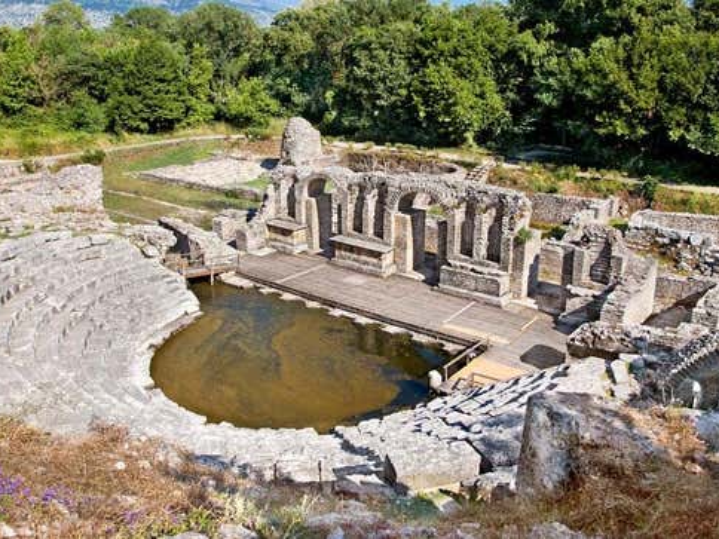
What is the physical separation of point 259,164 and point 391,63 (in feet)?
33.8

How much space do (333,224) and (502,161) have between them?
53.6 feet

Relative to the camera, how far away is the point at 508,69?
42.1m

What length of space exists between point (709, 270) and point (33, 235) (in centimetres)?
1973

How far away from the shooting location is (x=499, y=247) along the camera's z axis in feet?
70.5

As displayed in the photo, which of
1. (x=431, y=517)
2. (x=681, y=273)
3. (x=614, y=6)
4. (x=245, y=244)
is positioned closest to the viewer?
(x=431, y=517)

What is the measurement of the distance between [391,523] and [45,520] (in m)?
3.12

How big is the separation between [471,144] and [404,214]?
20.2m

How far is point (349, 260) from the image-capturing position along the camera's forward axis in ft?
77.8

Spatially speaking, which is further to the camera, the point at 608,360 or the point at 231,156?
the point at 231,156

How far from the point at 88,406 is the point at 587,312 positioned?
1269cm

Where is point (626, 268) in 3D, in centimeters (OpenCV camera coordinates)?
(715, -4, 1936)

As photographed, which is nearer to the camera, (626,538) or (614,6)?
(626,538)

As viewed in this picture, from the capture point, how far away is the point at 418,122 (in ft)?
142

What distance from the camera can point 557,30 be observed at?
44.9m

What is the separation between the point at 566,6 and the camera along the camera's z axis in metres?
44.0

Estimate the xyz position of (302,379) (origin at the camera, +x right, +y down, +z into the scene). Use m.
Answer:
(-1.35, 2.58, 16.82)

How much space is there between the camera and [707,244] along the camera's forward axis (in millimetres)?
19955

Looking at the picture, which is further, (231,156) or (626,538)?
(231,156)

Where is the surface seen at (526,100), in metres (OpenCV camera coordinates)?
(9.86, -10.00, 42.49)

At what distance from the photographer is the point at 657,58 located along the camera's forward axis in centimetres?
3315

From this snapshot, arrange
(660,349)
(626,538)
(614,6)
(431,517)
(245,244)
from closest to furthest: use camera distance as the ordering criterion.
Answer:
1. (626,538)
2. (431,517)
3. (660,349)
4. (245,244)
5. (614,6)

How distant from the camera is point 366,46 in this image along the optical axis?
44.8 m
